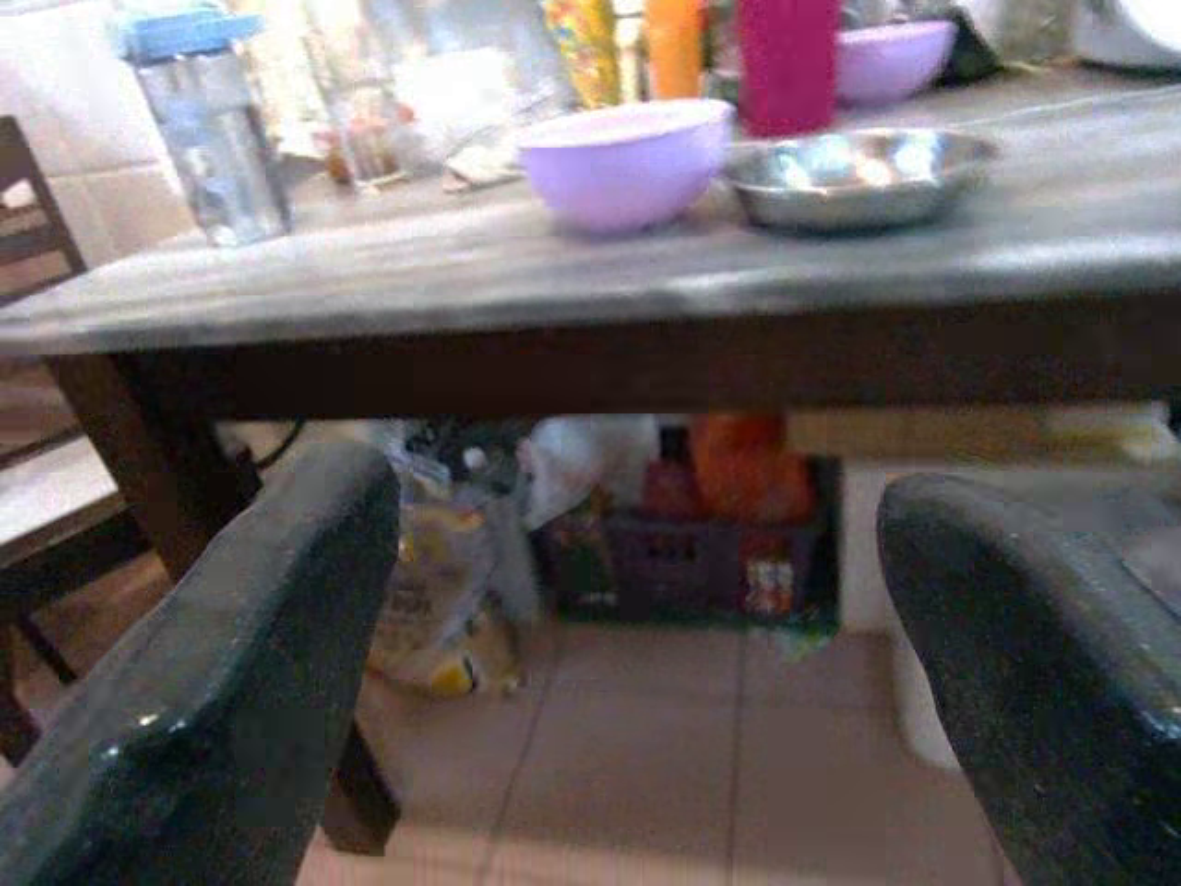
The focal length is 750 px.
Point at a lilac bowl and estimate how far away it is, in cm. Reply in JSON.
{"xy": [626, 155], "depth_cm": 41.8}
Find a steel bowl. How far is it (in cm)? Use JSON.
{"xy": [853, 170], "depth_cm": 47.2}
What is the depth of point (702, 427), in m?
1.01
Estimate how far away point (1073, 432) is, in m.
0.88
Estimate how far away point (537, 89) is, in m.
0.93
